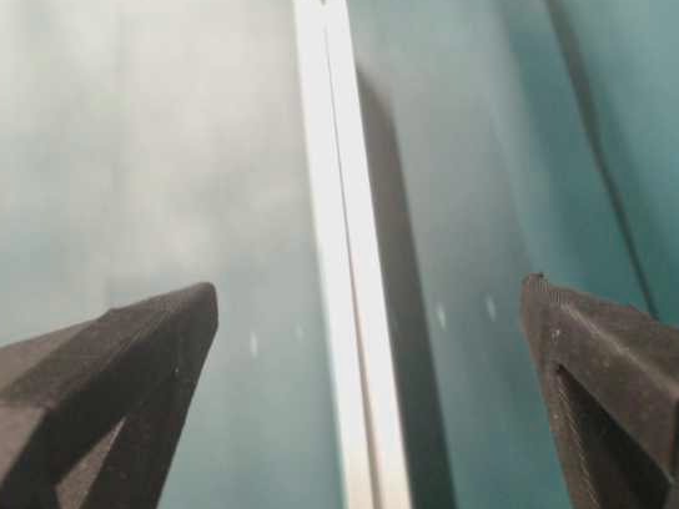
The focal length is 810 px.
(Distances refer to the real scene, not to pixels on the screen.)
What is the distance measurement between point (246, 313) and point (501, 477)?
0.18m

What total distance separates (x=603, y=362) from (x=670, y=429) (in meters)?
0.02

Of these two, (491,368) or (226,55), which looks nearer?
(491,368)

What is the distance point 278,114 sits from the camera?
59.5 centimetres

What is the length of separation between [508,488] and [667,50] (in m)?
0.29

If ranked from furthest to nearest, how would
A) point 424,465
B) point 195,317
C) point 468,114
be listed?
point 468,114 > point 424,465 > point 195,317

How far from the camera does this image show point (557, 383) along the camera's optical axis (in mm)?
139

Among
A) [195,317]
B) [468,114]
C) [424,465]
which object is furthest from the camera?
[468,114]

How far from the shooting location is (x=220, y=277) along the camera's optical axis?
20.56 inches

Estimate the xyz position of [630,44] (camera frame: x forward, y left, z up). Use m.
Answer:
(0.535, -0.191, 0.138)

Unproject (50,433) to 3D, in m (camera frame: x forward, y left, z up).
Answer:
(0.086, 0.031, -0.019)

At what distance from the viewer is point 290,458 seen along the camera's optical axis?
45.0 centimetres

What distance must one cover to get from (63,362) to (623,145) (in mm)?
483

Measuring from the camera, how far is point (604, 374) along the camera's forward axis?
0.11m

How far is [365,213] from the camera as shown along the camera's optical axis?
1.556 ft

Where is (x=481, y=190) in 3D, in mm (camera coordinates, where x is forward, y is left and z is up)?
(533, -93, 42)

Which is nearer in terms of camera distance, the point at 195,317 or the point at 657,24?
the point at 195,317

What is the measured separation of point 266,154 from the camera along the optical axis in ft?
1.89

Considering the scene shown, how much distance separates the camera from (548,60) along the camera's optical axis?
0.58 meters

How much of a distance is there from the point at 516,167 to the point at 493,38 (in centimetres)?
12.3

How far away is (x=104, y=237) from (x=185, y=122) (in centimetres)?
11.0

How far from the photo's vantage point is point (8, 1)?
27.89 inches
